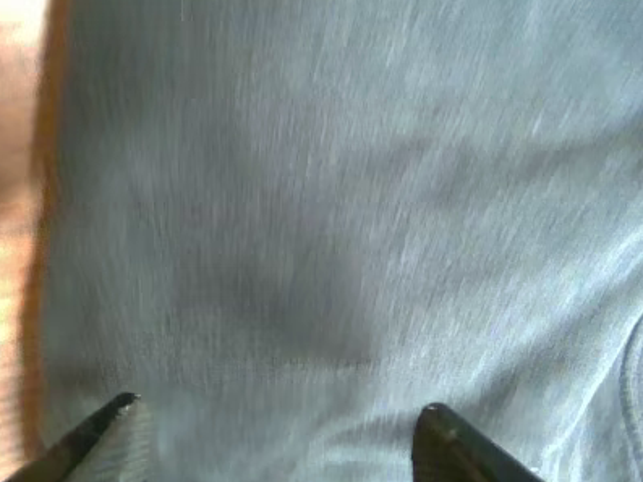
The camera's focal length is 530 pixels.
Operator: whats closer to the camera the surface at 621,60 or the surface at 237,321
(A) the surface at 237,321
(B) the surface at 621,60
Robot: (A) the surface at 237,321
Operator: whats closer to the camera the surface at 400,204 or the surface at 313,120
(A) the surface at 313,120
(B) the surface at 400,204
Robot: (A) the surface at 313,120
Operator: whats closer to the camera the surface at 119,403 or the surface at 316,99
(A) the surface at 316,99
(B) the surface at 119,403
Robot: (B) the surface at 119,403
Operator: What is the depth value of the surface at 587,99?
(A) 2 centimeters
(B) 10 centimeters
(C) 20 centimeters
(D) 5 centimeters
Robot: (C) 20 centimeters
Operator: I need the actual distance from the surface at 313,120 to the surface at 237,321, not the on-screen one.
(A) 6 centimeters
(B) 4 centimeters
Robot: (A) 6 centimeters
